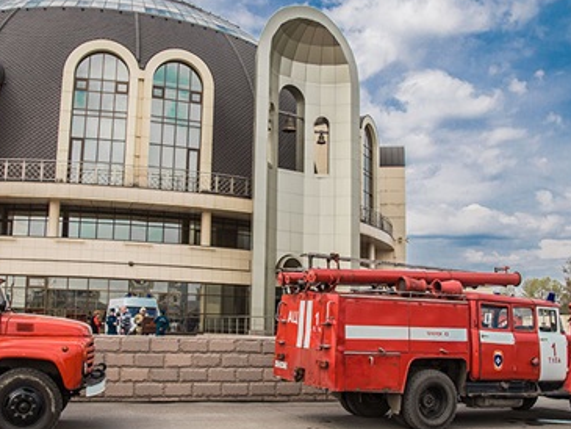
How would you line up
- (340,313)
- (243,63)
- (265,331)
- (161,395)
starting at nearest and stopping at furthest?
(340,313)
(161,395)
(265,331)
(243,63)

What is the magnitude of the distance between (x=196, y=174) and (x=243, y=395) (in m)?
22.6

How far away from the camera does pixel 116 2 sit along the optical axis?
4327 centimetres

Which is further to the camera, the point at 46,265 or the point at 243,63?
the point at 243,63

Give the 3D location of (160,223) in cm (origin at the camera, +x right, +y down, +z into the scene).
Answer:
(-680, 47, 3539)

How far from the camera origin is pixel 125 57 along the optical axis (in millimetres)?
35731

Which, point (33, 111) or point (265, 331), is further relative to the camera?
point (33, 111)

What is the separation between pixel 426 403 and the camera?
467 inches

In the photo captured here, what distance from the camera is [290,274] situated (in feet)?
41.9

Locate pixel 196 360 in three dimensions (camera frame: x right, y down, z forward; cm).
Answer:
(-199, 326, 1454)

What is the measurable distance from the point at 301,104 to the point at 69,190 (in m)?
12.4

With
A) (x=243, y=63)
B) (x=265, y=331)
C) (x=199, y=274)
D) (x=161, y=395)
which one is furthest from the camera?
(x=243, y=63)

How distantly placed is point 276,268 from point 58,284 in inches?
443

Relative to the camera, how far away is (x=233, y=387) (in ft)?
48.5

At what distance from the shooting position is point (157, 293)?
3379 centimetres

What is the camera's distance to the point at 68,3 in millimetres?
41863

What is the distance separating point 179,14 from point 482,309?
3647cm

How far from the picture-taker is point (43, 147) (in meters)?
34.5

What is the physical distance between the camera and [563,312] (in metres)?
15.1

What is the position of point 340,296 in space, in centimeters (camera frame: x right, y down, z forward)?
(95, 143, 1147)

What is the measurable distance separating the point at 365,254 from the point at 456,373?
32.3 m

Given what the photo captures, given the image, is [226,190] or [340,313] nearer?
[340,313]

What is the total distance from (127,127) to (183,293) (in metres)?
9.45
